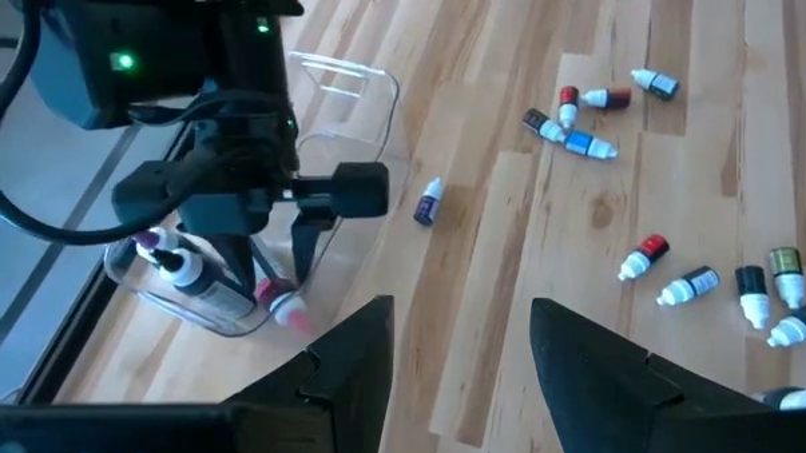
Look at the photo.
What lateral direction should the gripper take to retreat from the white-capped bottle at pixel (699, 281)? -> left
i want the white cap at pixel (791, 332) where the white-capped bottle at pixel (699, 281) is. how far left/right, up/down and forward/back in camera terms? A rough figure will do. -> left: 0.06 m, up: 0.04 m, forward: 0.02 m
